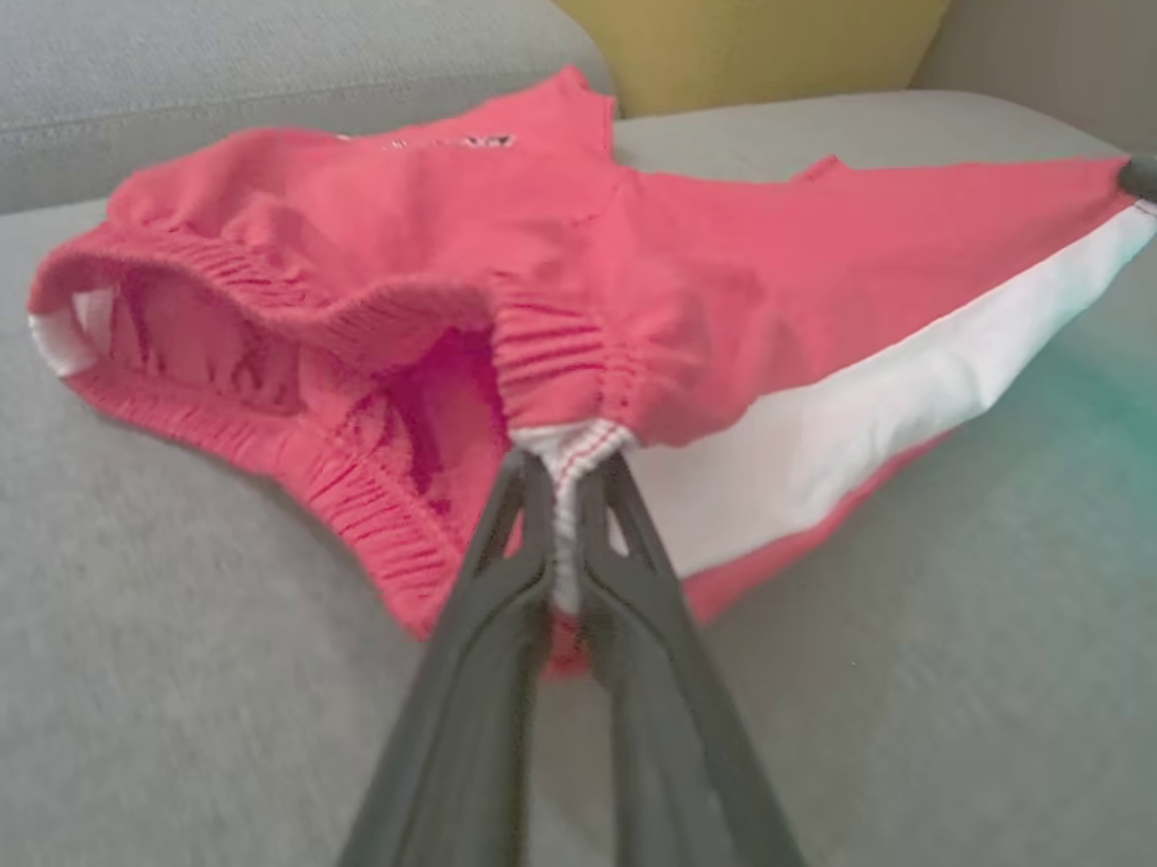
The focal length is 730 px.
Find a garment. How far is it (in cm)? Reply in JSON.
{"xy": [372, 307], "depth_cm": 15.6}
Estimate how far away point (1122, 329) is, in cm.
32.5
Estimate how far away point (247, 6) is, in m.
0.466
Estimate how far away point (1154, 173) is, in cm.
23.8
